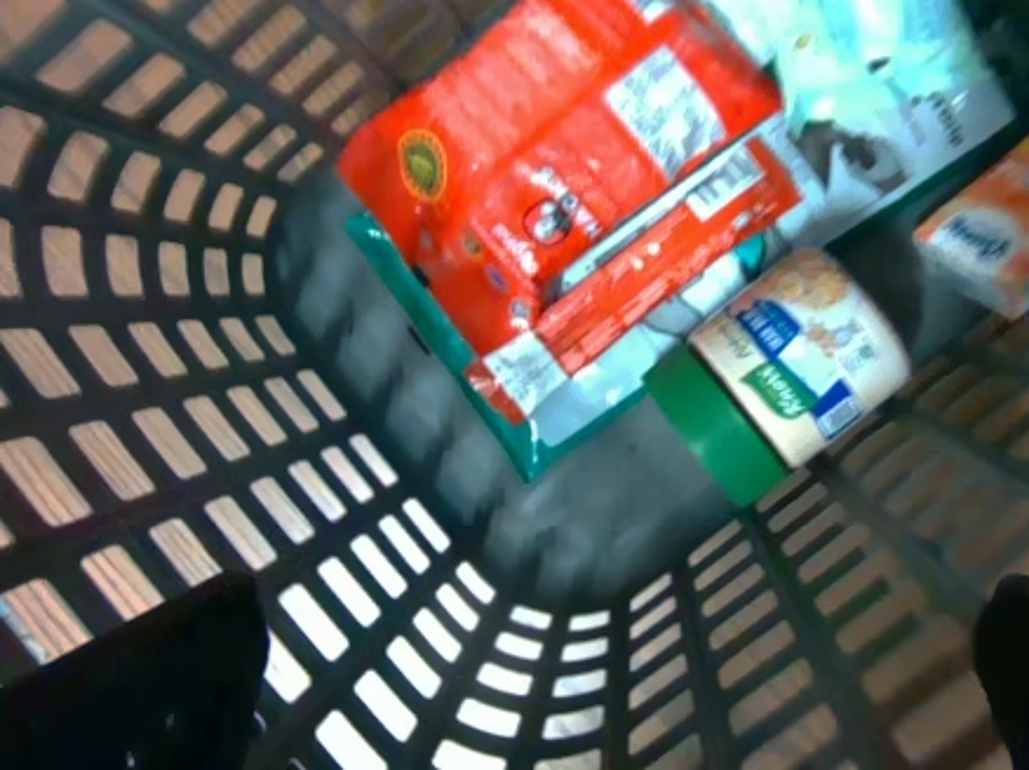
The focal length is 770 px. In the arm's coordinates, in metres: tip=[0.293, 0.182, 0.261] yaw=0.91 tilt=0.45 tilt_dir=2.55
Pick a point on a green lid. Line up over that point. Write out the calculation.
Green lid: pixel (738, 456)
Going straight down, the gripper lands at: (632, 422)
Error right in the picture ≈ 0.039 m
Error up in the picture ≈ -0.004 m
Picture right, in the arm's axes = (cos(yaw), sin(yaw)) = (cos(0.91), sin(0.91)) = (0.614, 0.790)
Picture up, in the arm's axes = (-sin(yaw), cos(yaw)) = (-0.790, 0.614)
Move = error right · picture right + error up · picture up = 0.039 · (0.614, 0.790) + (-0.004) · (-0.790, 0.614) = (0.027, 0.028) m
Goal = tip + move = (0.293, 0.182) + (0.027, 0.028) = (0.320, 0.210) m
Distance to move = √(0.027² + 0.028²) = 0.039 m
Lined up before moving (within 0.02 m)? 0.039 ≥ 0.02, so no
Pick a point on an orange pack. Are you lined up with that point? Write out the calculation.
Orange pack: pixel (513, 170)
Going straight down, the gripper lands at: (632, 422)
Error right in the picture ≈ -0.046 m
Error up in the picture ≈ 0.102 m
Picture right, in the arm's axes = (cos(yaw), sin(yaw)) = (cos(0.91), sin(0.91)) = (0.614, 0.790)
Picture up, in the arm's axes = (-sin(yaw), cos(yaw)) = (-0.790, 0.614)
Move = error right · picture right + error up · picture up = -0.046 · (0.614, 0.790) + 0.102 · (-0.790, 0.614) = (-0.109, 0.026) m
Goal = tip + move = (0.293, 0.182) + (-0.109, 0.026) = (0.184, 0.208) m
Distance to move = √((-0.109)² + 0.026²) = 0.112 m
Lined up (within 0.02 m)? 0.112 ≥ 0.02, so no
